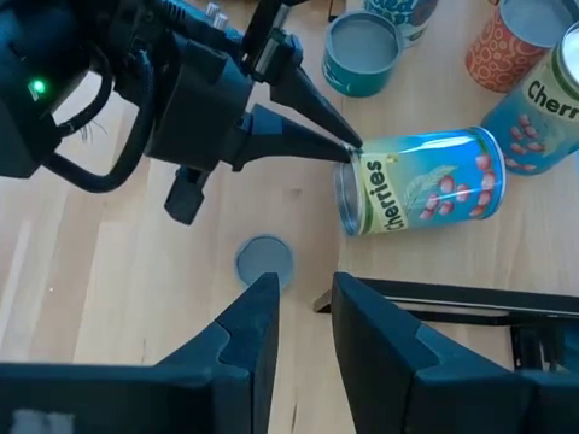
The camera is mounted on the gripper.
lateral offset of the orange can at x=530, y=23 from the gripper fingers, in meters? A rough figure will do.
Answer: right by 0.20 m
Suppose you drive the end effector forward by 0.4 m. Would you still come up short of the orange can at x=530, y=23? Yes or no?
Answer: no
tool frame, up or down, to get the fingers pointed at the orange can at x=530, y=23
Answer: up
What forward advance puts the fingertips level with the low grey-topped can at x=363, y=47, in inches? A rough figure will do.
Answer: 10 in
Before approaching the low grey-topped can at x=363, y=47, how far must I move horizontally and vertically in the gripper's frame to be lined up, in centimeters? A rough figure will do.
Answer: right by 7 cm / up by 8 cm
